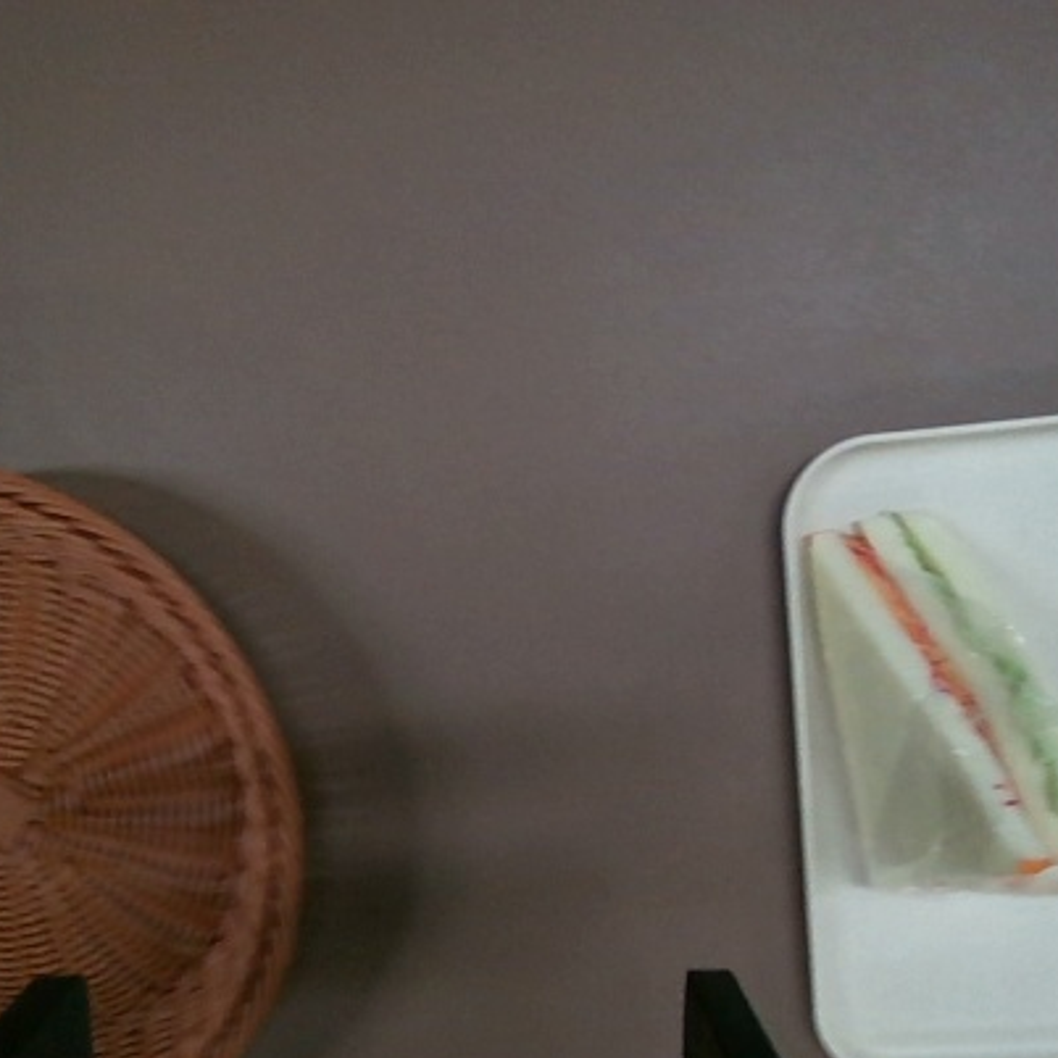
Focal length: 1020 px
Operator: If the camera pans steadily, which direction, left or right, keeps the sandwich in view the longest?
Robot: right
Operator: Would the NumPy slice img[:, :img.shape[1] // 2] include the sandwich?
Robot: no
